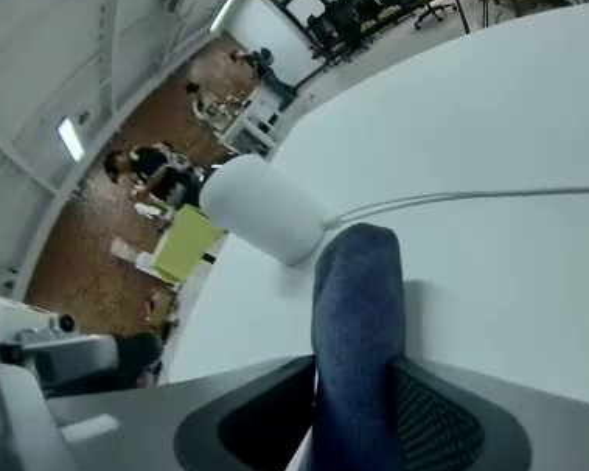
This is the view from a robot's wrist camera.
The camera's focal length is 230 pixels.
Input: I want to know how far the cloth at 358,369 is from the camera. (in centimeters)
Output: Roughly 7.6 centimeters.
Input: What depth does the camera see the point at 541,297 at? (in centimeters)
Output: 6.2 centimeters.
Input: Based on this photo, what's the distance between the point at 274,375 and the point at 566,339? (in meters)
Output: Straight line: 0.115 meters.
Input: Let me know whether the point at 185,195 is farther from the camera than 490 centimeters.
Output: no
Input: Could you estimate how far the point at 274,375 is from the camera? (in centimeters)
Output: Around 8.0 centimeters.
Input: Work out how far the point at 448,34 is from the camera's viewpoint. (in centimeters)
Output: 172.4 centimeters from the camera.
